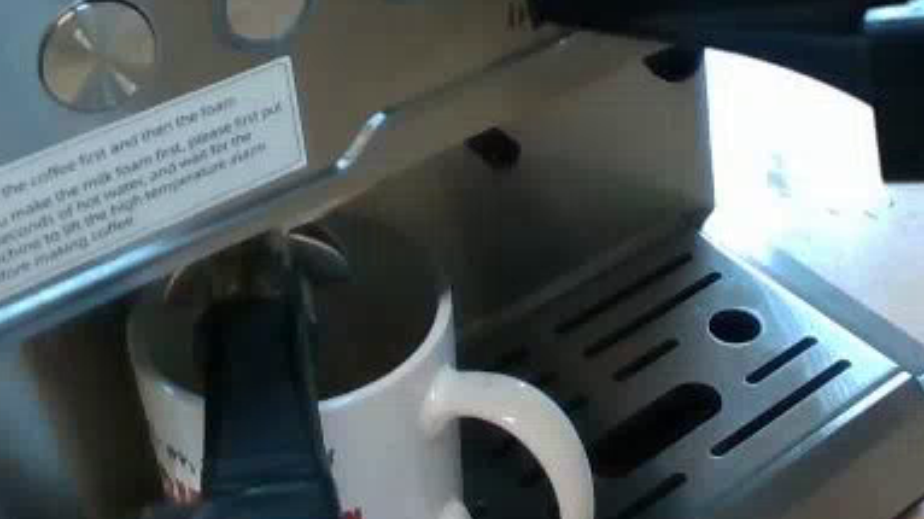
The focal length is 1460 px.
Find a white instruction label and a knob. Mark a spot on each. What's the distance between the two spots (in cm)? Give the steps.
White instruction label: pixel (42, 216), depth ≈ 24.0 cm
Knob: pixel (100, 44), depth ≈ 23.3 cm
Offset in the image plane ≈ 2.9 cm
Depth offset = 24.0 - 23.3 = 0.7 cm
Straight-line distance = √(offset in the image plane² + depth offset²) = √(2.9² + 0.7²) = 3.0 cm
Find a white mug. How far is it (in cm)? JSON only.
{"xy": [394, 394], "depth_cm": 35.7}
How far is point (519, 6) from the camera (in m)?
0.29
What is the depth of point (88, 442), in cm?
40.7
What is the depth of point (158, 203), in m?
0.26
